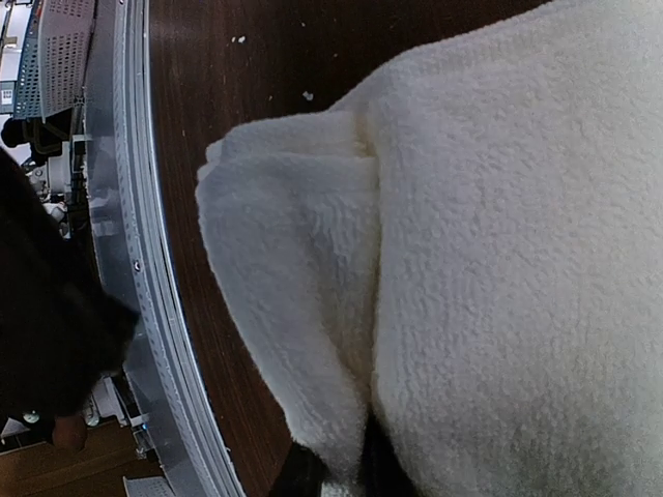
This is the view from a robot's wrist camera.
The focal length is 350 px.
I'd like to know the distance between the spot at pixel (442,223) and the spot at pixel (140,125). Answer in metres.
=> 0.254 metres
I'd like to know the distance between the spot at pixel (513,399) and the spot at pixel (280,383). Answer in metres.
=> 0.048 metres
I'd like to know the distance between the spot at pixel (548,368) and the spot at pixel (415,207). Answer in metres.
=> 0.039 metres
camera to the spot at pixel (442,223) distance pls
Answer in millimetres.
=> 63 millimetres
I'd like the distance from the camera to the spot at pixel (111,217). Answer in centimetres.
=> 36.7 centimetres
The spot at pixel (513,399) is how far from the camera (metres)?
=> 0.056 metres
